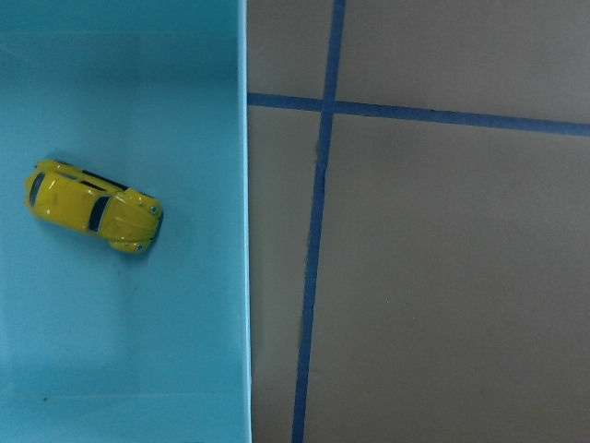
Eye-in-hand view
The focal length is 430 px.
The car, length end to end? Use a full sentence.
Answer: Lengthwise, the car comes in at around 107mm.
